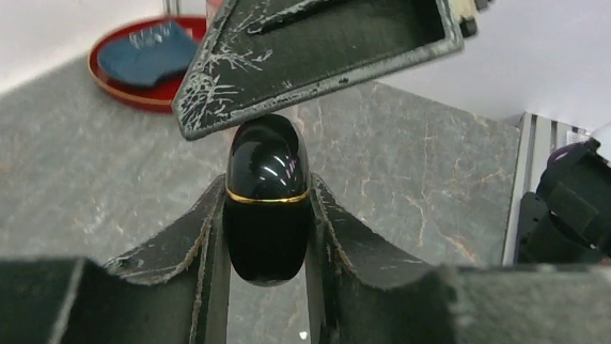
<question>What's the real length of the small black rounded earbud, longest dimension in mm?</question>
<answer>49 millimeters.</answer>
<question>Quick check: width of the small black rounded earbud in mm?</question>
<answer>23 millimeters.</answer>
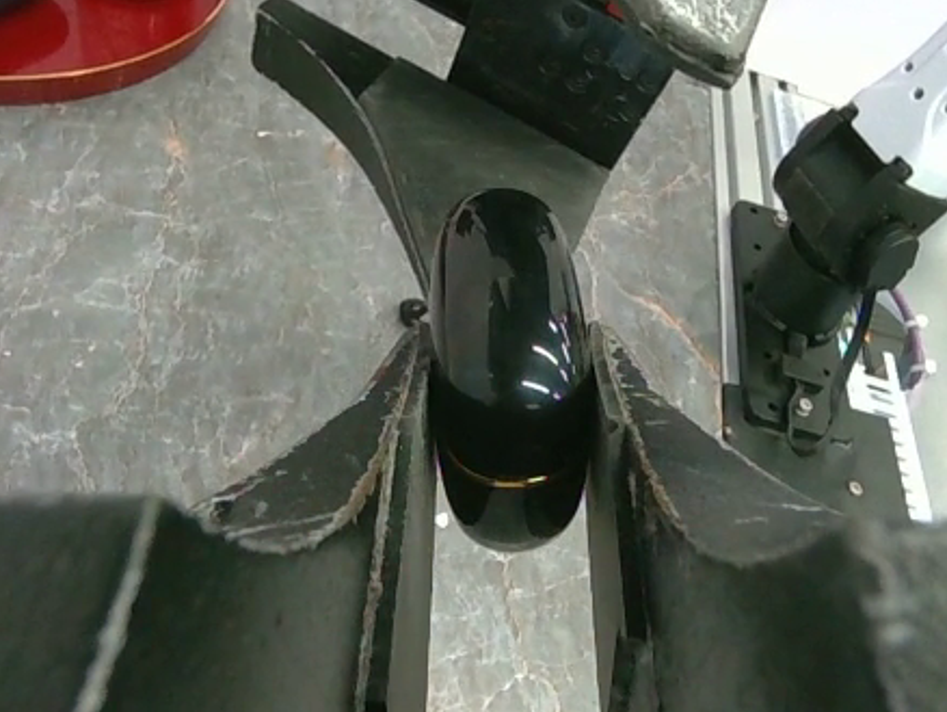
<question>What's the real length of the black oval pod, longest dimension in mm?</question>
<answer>53 millimeters.</answer>
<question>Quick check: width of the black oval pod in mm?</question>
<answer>22 millimeters.</answer>
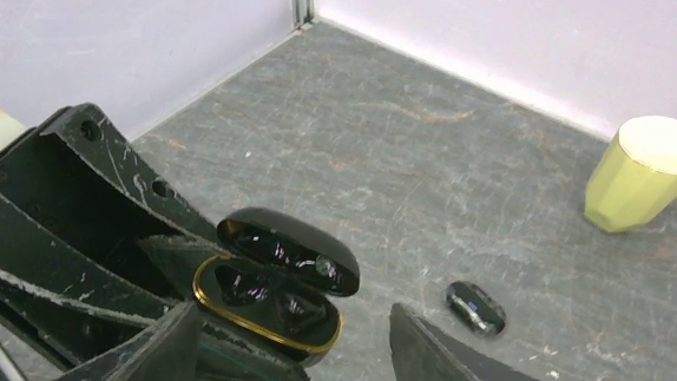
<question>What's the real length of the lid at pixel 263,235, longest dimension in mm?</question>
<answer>50 millimeters.</answer>
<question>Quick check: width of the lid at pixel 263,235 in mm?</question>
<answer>17 millimeters.</answer>
